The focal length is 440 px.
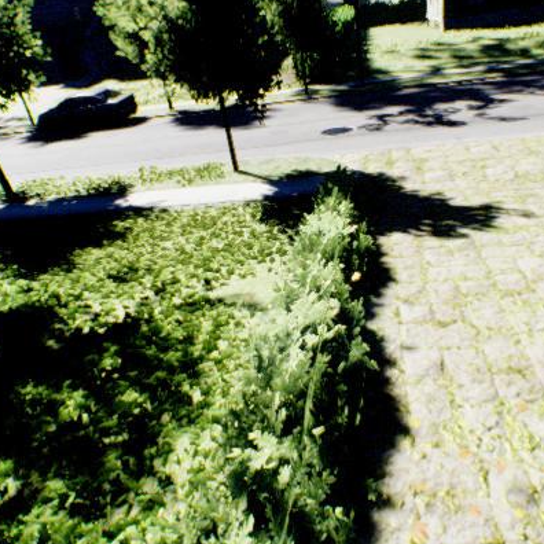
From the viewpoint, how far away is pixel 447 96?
16.0 meters

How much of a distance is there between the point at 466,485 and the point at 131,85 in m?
34.4

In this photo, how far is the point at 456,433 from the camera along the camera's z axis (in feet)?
10.9

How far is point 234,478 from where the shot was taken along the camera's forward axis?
2.46m

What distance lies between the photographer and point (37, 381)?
4.44 metres

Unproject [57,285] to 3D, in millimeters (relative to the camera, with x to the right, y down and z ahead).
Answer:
(-3094, 156, 6752)

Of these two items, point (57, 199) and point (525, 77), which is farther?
point (525, 77)

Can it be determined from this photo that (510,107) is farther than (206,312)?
Yes

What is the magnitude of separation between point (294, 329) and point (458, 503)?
6.23ft

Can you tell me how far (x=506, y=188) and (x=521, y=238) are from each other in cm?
251

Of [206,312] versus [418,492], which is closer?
[418,492]

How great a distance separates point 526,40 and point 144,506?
28766 mm

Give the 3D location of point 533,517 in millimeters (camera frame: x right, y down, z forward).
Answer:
(1606, 1488, 2681)

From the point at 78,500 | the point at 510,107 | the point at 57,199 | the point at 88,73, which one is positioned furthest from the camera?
the point at 88,73

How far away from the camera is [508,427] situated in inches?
129

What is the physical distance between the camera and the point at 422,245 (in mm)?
6417

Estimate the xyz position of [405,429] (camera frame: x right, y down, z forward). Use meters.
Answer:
(1.06, 1.21, 3.46)

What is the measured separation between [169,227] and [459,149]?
24.0ft

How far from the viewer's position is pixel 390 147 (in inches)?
456

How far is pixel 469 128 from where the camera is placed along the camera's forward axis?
1196cm

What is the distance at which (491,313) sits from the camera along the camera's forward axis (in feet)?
15.1

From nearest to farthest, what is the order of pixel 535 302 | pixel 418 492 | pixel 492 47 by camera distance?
pixel 418 492, pixel 535 302, pixel 492 47

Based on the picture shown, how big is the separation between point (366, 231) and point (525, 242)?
2.40 meters
